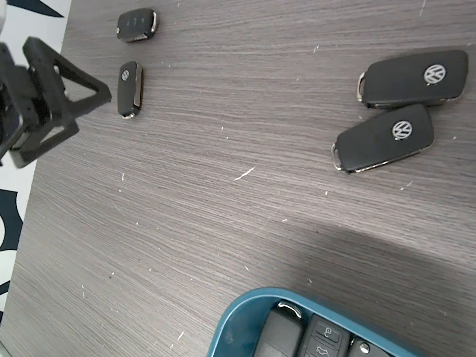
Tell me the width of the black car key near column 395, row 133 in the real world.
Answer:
My estimate is 3.4cm.
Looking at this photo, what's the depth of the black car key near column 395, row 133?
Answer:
Approximately 20.8cm.
